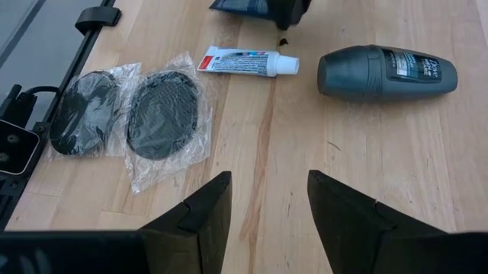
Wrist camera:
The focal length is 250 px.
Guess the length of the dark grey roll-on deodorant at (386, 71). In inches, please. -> 4
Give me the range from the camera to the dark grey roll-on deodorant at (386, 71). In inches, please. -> 7
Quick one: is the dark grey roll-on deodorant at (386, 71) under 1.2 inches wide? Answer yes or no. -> no
